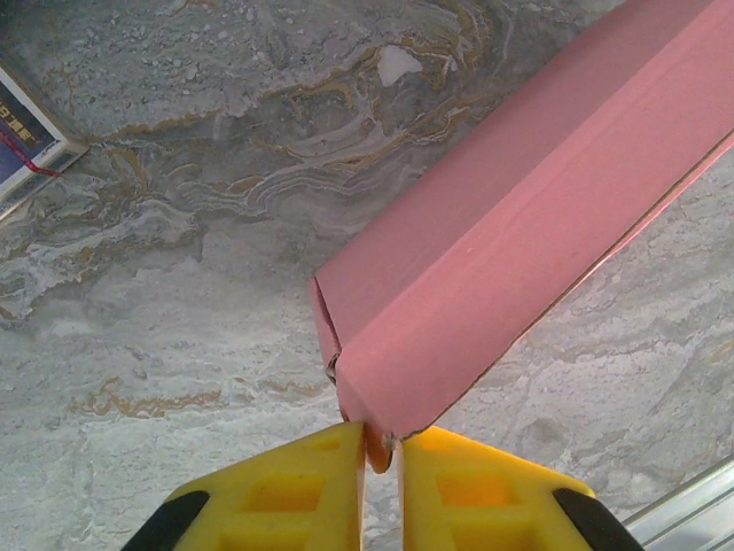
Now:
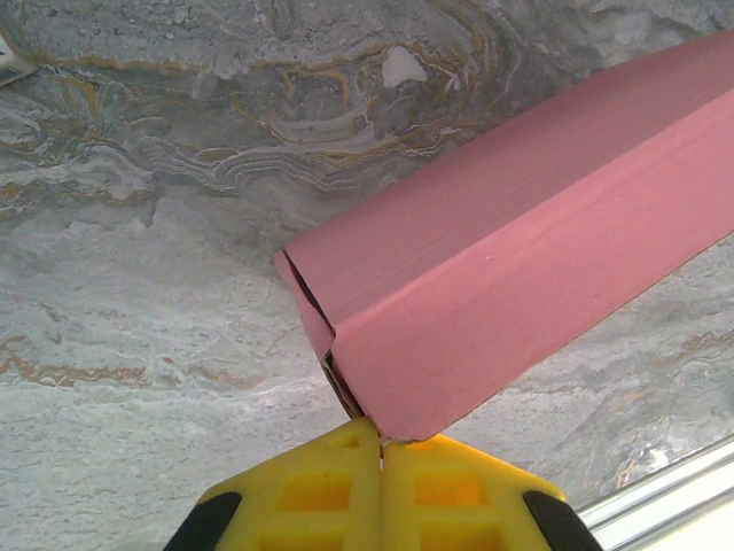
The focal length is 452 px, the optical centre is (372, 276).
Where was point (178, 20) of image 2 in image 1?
[190, 76]
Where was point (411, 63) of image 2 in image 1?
[404, 58]
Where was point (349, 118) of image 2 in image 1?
[357, 123]
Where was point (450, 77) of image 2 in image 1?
[445, 60]
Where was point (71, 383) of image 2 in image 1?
[162, 414]
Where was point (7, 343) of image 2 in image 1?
[105, 386]
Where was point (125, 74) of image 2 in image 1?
[156, 134]
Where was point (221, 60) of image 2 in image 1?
[233, 101]
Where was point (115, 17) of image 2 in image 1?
[140, 89]
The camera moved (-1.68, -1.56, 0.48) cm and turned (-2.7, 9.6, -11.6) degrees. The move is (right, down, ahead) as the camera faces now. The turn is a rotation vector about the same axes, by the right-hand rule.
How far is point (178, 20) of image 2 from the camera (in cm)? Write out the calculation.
In image 1: (190, 76)
Lens distortion: small
With the camera's turn undone = (190, 76) rotated by (2.7, -9.6, 11.6) degrees = (142, -12)
Parallax in x = 142 - 178 = -36 px
Pixels from centre = 142 - 372 = -230 px
Depth = (focal length × move right - pixels from centre × move ahead) / parallax = (452 × (-1.68) - (-230) × 0.48) / (-36) = (-759.36 - (-110.4)) / (-36) = -648.96 / (-36) = 18.0 cm
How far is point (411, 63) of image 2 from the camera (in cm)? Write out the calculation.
In image 1: (404, 58)
Lens distortion: small
With the camera's turn undone = (404, 58) rotated by (2.7, -9.6, 11.6) degrees = (375, 36)
Parallax in x = 375 - 411 = -36 px
Pixels from centre = 375 - 372 = 3 px
Depth = (focal length × move right - pixels from centre × move ahead) / parallax = (452 × (-1.68) - 3 × 0.48) / (-36) = (-759.36 - 1.44) / (-36) = -760.8 / (-36) = 21.1 cm
